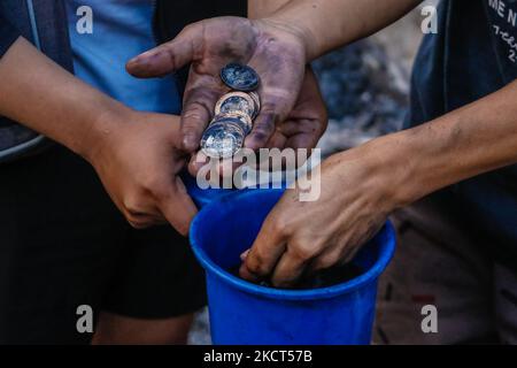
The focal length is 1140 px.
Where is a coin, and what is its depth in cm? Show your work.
Position in the image: (222, 139)
Endpoints: (201, 150), (242, 130)
Span in the image = sqrt((242 - 201)^2 + (150 - 130)^2) = 46 px
Physical span ≈ 2.7 cm
Distance = focal length * physical span / span in the image = 1140 * 2.7 / 46 = 66.9 cm
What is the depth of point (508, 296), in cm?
77.0
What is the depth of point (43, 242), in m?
0.783
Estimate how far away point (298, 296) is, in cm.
61.1
